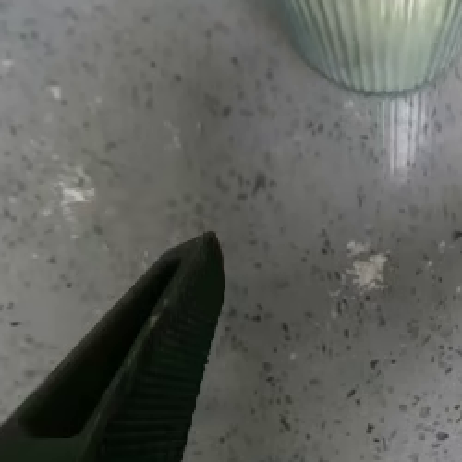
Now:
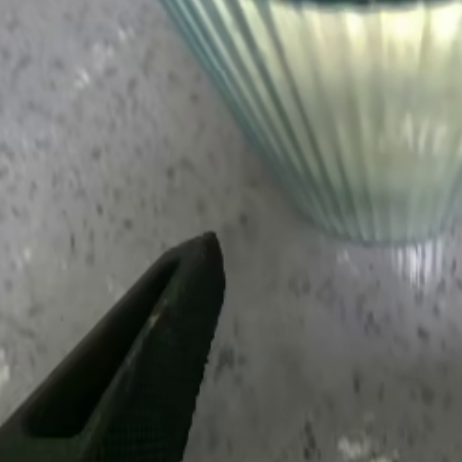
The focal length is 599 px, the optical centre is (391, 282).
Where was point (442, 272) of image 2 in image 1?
[425, 116]
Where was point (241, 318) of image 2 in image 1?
[271, 152]
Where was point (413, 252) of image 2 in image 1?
[403, 101]
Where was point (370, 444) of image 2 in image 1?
[370, 244]
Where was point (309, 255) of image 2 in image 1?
[322, 103]
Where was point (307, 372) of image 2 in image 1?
[322, 192]
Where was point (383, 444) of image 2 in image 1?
[379, 244]
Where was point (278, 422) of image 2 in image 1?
[301, 228]
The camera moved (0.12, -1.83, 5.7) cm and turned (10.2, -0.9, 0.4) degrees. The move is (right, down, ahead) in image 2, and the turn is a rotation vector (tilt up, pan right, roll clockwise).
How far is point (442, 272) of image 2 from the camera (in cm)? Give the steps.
Same point in image 1: (425, 116)
Lens distortion: small
With the camera's turn undone = (425, 116) rotated by (-10.2, 0.9, -0.4) degrees = (432, 226)
Parallax in y = 226 − 272 = -46 px
Pixels from centre = 226 − 282 = -56 px
Depth = (focal length × move down − pixels from centre × move ahead) ÷ parallax = (599 × (-1.83) − (-56) × 5.7) ÷ (-46) = (-1096.17 − (-319.2)) ÷ (-46) = -776.97 ÷ (-46) = 16.9 cm
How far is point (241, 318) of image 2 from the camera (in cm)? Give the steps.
Same point in image 1: (271, 152)
Lens distortion: small
With the camera's turn undone = (271, 152) rotated by (-10.2, 0.9, -0.4) degrees = (283, 262)
Parallax in y = 262 − 318 = -56 px
Pixels from centre = 262 − 282 = -20 px
Depth = (focal length × move down − pixels from centre × move ahead) ÷ parallax = (599 × (-1.83) − (-20) × 5.7) ÷ (-56) = (-1096.17 − (-114)) ÷ (-56) = -982.17 ÷ (-56) = 17.5 cm
